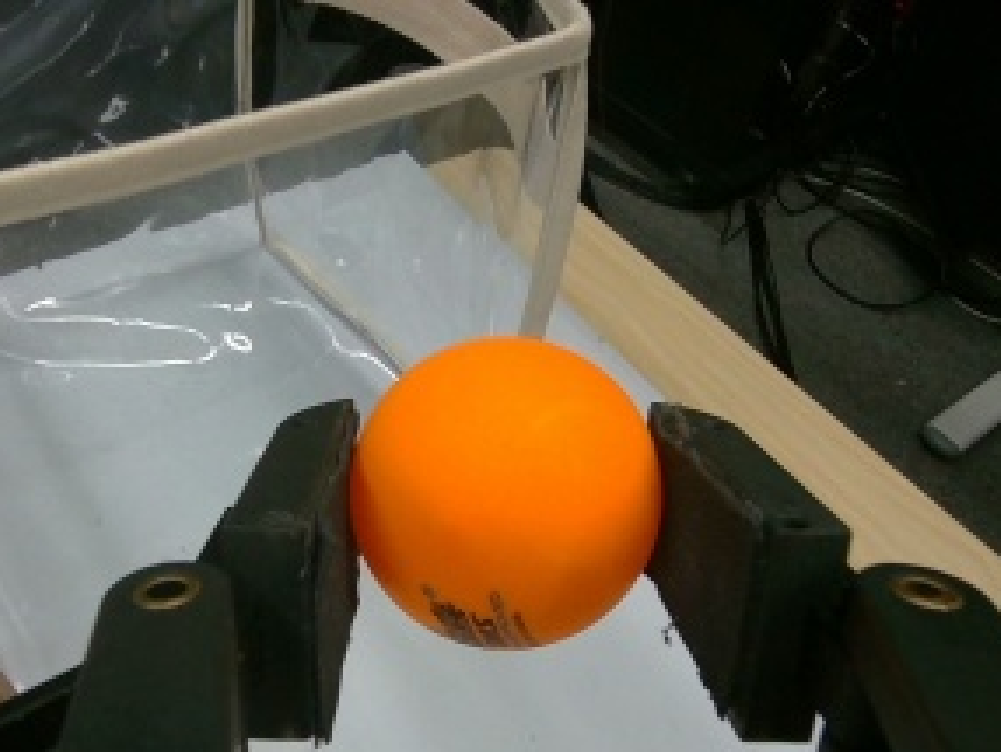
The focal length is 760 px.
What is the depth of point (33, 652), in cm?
29.5
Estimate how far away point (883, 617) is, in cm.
6.1
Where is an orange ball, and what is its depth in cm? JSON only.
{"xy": [505, 491], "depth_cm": 7.1}
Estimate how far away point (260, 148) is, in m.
0.165
